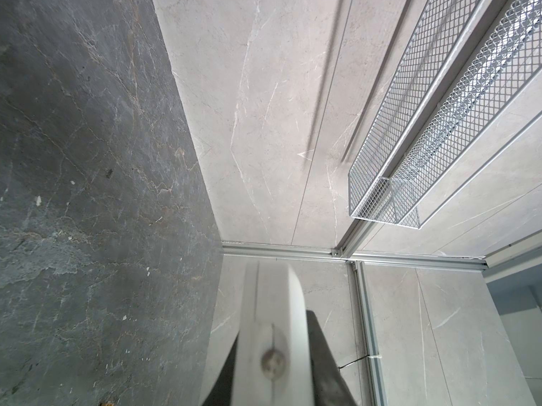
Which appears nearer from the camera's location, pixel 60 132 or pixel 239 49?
pixel 60 132

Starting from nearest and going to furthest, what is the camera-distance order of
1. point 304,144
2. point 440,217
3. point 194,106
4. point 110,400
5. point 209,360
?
point 110,400 → point 194,106 → point 304,144 → point 440,217 → point 209,360

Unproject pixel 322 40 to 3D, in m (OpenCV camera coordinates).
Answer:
(0.068, -0.201, 0.304)

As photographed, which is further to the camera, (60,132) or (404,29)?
(404,29)

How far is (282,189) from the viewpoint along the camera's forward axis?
57.9 cm

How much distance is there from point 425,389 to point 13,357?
0.907 meters

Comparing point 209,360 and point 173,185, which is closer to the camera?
point 173,185

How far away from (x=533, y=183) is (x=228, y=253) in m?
0.827

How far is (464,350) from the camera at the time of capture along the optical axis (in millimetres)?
744

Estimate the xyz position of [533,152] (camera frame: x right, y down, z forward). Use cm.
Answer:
(50.4, -9.0, 43.1)

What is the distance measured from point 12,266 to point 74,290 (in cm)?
5.3

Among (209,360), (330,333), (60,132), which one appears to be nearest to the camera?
(60,132)

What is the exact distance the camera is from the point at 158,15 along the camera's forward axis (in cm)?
29.2

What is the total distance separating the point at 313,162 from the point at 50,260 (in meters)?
0.420

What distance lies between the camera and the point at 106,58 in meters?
0.197

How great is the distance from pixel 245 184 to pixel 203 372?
0.471 meters

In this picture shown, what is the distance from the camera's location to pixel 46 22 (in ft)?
0.478

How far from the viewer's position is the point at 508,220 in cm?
63.4

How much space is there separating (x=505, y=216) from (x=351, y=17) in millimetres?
682

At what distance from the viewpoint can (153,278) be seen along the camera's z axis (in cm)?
31.5

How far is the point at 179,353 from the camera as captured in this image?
17.36 inches

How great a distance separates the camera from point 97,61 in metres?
0.187

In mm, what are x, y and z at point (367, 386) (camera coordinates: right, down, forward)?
(276, 486, 689)
